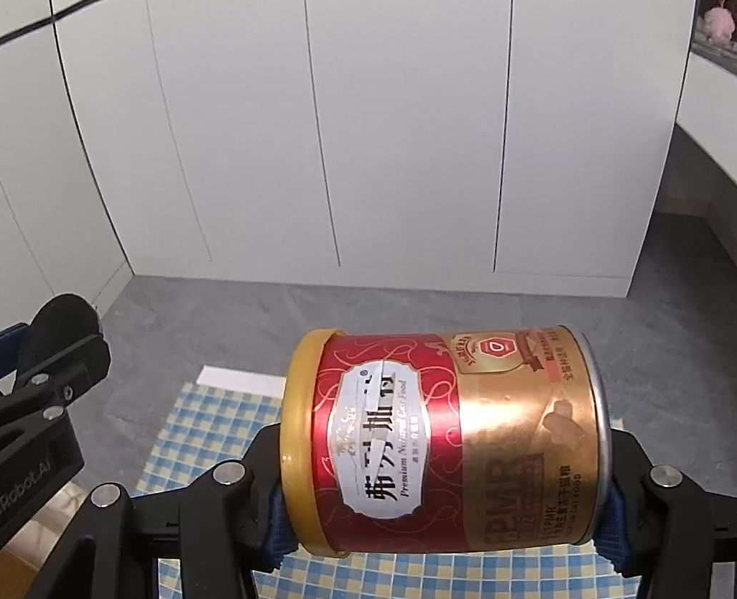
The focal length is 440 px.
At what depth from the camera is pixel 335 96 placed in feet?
3.319

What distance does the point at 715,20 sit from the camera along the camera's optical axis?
28.63 inches

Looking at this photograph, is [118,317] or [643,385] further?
[118,317]

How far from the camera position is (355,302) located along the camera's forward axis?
1376 mm

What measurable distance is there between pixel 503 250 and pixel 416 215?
269mm

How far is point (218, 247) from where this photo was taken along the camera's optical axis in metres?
1.428

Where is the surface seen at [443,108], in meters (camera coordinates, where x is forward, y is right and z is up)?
(0.980, 0.169, 0.456)

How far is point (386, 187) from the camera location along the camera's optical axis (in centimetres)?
116.0

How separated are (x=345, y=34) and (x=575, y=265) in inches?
35.68

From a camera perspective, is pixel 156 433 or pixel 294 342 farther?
pixel 294 342

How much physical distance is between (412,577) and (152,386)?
1.070 meters

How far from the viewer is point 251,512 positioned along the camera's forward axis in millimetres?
74

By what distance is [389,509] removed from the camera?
0.079 metres

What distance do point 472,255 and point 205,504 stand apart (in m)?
1.242

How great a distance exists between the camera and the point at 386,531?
8.0 centimetres

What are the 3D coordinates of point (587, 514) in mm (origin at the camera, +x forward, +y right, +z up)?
(72, 41, -44)

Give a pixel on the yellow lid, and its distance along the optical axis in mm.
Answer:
[302, 439], 82 mm

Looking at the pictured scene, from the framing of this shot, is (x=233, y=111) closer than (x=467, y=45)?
No
